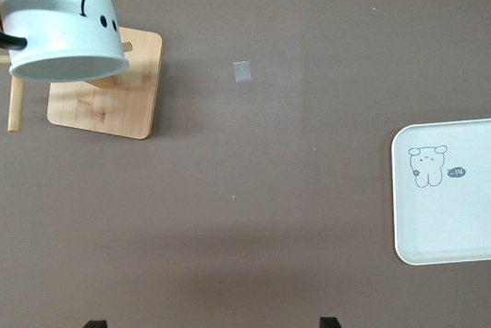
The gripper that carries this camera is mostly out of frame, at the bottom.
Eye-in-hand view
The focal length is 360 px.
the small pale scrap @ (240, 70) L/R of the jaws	right
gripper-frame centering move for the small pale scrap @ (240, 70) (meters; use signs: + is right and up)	0.013, 0.209
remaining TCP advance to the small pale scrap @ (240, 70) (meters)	0.394
